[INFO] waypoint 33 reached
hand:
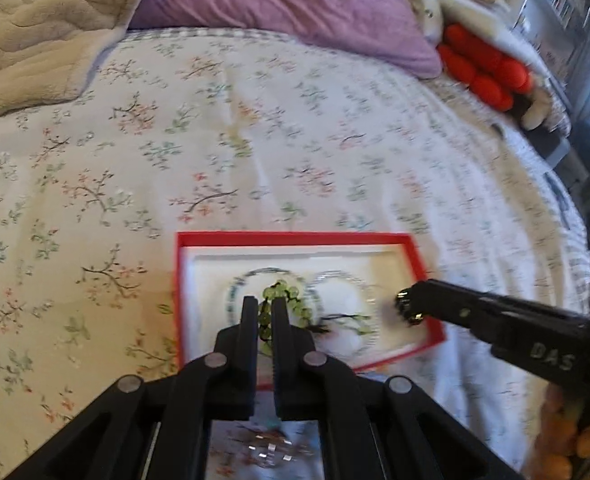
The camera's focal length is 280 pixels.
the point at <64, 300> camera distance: 15.0 cm
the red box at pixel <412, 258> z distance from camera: 21.2 cm
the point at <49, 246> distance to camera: 16.5 cm
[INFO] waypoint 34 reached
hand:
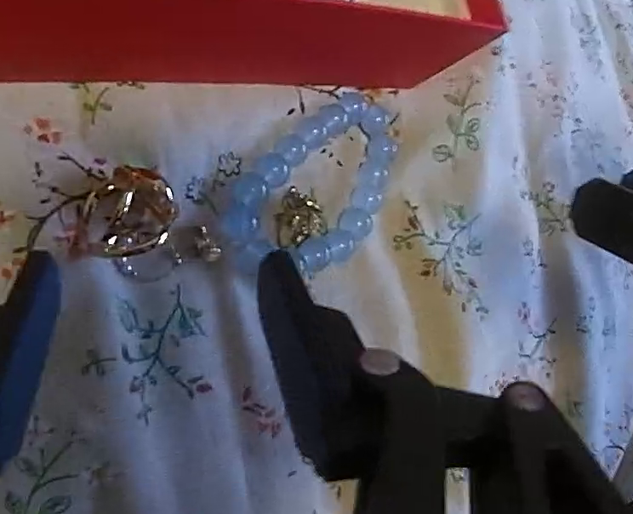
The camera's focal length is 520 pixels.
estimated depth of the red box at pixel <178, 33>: 12.4 cm
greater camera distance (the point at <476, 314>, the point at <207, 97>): the point at <476, 314>
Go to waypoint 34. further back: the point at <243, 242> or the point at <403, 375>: the point at <243, 242>
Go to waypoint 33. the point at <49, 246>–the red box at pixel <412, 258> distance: 30.3 cm
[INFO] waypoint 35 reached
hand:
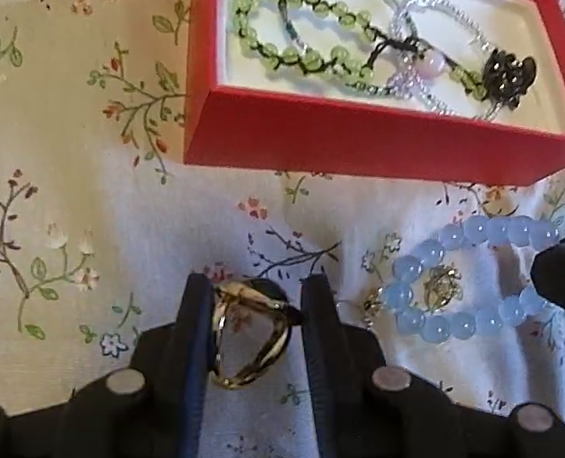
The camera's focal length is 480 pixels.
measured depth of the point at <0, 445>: 6.4 cm
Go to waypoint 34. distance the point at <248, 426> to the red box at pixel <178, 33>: 12.0 cm
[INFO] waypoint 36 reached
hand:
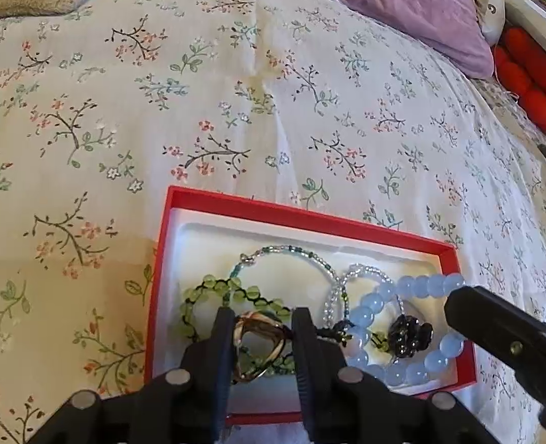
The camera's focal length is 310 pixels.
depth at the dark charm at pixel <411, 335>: 14.9 cm
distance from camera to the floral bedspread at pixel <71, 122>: 17.7 cm
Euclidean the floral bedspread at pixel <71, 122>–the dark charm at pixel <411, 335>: 25.3 cm
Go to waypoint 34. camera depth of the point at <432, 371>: 19.9 cm
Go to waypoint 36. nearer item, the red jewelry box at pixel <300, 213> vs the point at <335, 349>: the point at <335, 349>
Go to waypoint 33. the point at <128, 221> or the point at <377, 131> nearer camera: the point at <128, 221>
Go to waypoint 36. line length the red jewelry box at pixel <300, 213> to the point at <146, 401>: 10.6 cm
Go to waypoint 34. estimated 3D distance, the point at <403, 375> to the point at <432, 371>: 11.9 cm
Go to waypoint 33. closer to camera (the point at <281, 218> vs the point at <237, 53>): the point at <281, 218>
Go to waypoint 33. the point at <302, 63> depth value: 36.0 cm
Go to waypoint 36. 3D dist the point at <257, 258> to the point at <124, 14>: 26.6 cm
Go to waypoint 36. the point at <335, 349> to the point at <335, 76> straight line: 29.0 cm
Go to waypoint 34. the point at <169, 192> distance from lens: 14.9 cm
